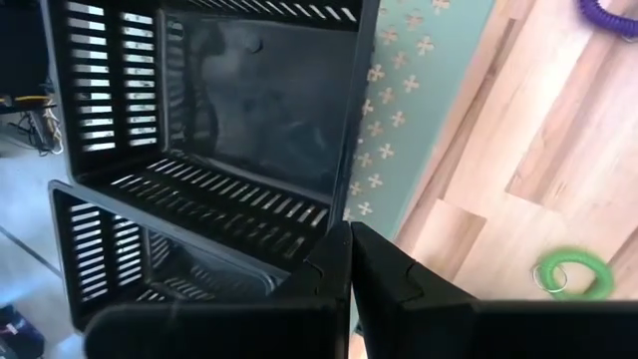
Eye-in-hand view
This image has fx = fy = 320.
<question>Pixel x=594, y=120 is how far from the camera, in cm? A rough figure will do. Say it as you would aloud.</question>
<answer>twenty-three centimetres</answer>
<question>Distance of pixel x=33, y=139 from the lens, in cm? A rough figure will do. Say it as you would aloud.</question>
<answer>two hundred two centimetres</answer>
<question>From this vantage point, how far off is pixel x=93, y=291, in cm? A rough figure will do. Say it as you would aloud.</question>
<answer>twenty-three centimetres</answer>
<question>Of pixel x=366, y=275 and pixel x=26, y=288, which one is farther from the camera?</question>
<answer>pixel x=26, y=288</answer>
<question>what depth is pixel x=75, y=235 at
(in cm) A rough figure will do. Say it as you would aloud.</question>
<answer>twenty-one centimetres</answer>
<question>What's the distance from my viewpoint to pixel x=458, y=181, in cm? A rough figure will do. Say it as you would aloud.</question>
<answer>twenty-nine centimetres</answer>
